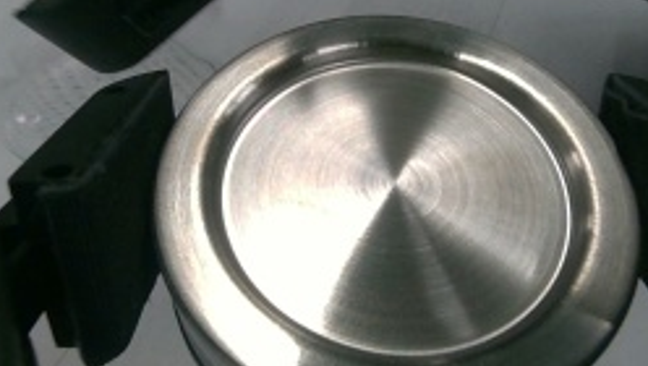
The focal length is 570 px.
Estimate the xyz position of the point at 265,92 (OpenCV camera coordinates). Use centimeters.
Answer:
(-0.9, -1.4, 9.0)

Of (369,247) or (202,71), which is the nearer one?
(369,247)

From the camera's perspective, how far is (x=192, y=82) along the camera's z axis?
25.7 cm

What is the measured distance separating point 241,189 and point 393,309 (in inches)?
1.08

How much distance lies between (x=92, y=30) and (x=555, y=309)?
0.098 metres

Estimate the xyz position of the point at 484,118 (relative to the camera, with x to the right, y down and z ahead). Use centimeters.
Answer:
(2.5, -1.0, 8.7)

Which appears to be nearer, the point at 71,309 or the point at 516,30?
the point at 71,309

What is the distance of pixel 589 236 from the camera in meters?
0.078

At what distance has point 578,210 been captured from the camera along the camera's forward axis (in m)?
0.080

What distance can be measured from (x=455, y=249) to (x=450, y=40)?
0.037 metres

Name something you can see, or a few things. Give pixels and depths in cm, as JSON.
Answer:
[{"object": "round brushed-steel lid", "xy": [398, 241], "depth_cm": 7.9}]

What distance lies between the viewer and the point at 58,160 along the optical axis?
0.251 feet

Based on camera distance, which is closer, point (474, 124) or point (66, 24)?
point (474, 124)

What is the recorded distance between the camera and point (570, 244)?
78 mm

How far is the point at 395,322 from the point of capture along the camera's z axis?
7.3 centimetres

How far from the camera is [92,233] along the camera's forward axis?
0.240ft

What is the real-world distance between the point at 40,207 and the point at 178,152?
0.020 meters

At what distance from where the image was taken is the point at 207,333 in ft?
0.233
